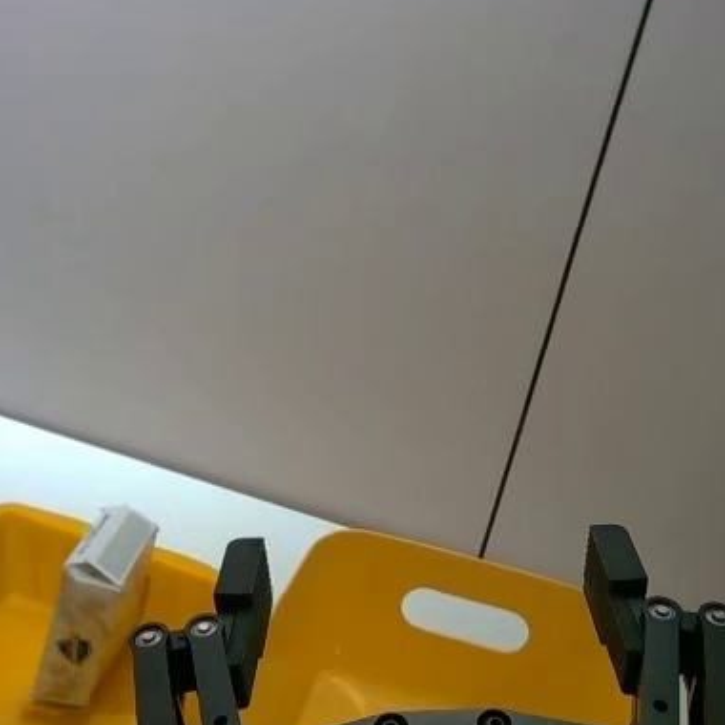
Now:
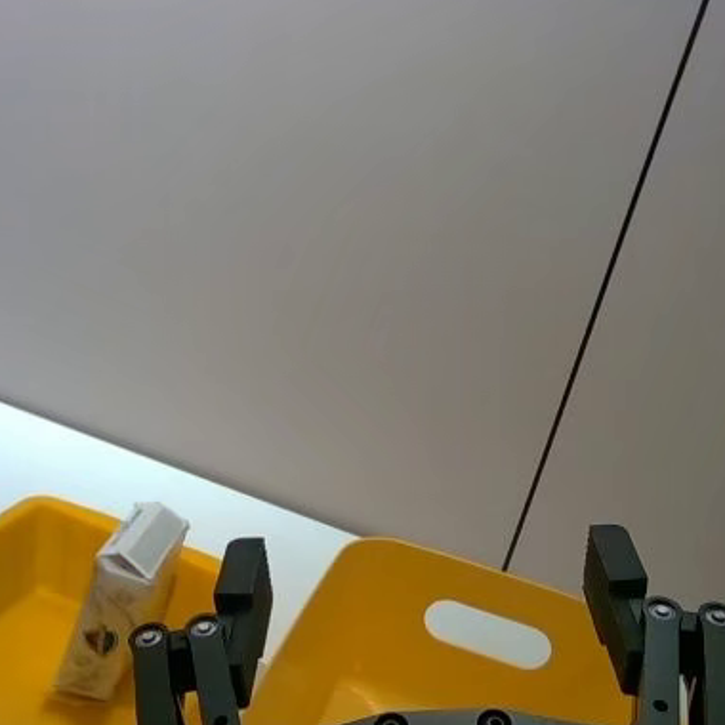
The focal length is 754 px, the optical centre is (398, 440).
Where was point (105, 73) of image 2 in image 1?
[50, 63]
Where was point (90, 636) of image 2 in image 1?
[63, 645]
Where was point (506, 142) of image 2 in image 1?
[464, 123]
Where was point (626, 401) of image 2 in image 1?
[594, 380]
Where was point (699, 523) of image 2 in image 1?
[669, 497]
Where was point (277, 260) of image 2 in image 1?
[238, 250]
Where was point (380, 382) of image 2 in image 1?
[348, 370]
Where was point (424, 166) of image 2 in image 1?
[382, 151]
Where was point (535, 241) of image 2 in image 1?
[497, 223]
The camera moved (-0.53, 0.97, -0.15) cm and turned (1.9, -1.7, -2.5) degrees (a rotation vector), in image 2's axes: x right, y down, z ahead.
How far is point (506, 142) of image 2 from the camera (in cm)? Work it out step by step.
Match in image 1: (464, 123)
Lens distortion: small
Corrected for the turn = (464, 123) rotated by (-1.9, 1.7, 2.5) degrees = (499, 155)
Shift in y = 155 - 142 = 13 px
Pixels from centre = 155 - 440 = -285 px
Depth = (focal length · move down - pixels from centre · move ahead) / shift = (754 · 0.97 - (-285) · (-0.15)) / 13 = (731.38 - 42.75) / 13 = 688.63 / 13 = 53.0 cm
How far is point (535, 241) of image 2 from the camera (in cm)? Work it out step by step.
Match in image 1: (497, 223)
Lens distortion: small
Corrected for the turn = (497, 223) rotated by (-1.9, 1.7, 2.5) degrees = (528, 254)
Shift in y = 254 - 241 = 13 px
Pixels from centre = 254 - 440 = -186 px
Depth = (focal length · move down - pixels from centre · move ahead) / shift = (754 · 0.97 - (-186) · (-0.15)) / 13 = (731.38 - 27.9) / 13 = 703.48 / 13 = 54.1 cm
